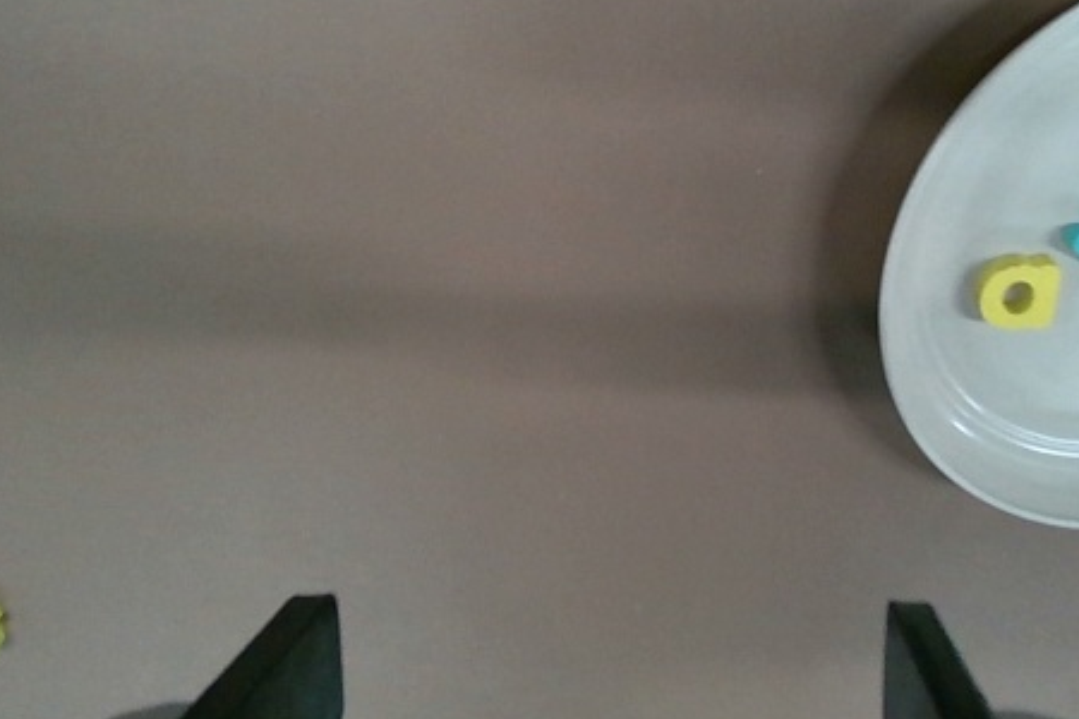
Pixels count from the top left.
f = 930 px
- How wide is the yellow letter at pixel x=1020, y=286 where the fingers would close on it?
- 1.1 in
- Find the depth of the yellow letter at pixel x=1020, y=286.
Options: 6.3 in | 12.0 in
- 12.0 in
